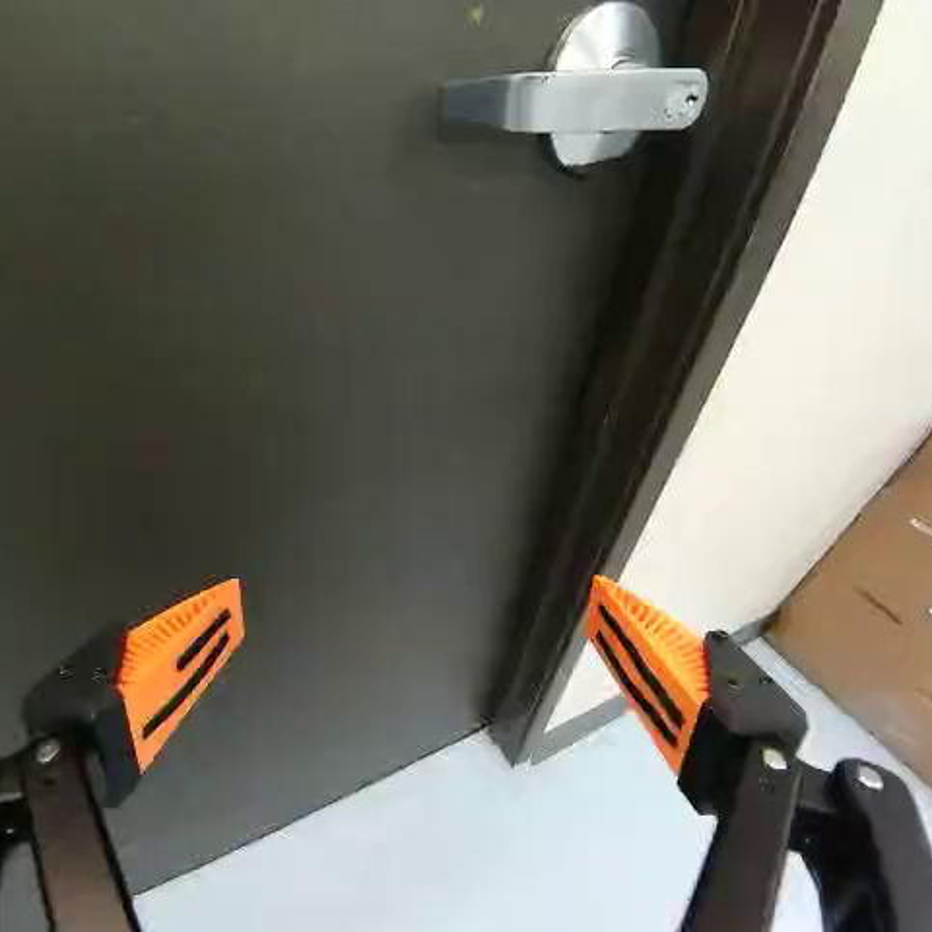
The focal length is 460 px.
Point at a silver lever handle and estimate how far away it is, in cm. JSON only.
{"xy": [604, 92], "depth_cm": 21.5}
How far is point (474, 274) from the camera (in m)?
0.316
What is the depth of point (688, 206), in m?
0.308
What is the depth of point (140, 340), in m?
0.255
